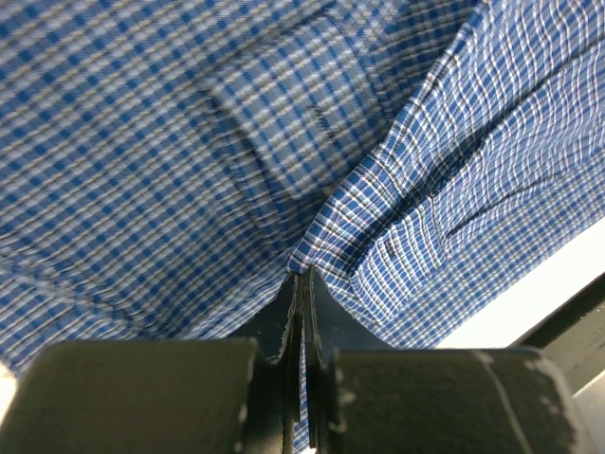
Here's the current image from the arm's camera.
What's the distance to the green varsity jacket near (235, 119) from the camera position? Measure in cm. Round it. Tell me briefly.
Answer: No green varsity jacket in view, so I can't say.
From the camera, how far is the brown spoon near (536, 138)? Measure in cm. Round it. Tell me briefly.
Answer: I can't tell, because I don't see any brown spoon.
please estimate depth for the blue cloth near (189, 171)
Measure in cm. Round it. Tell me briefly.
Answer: About 14 cm from the camera.
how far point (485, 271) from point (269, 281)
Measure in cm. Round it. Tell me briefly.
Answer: It's about 13 cm.
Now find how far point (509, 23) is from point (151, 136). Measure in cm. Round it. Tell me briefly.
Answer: About 14 cm.
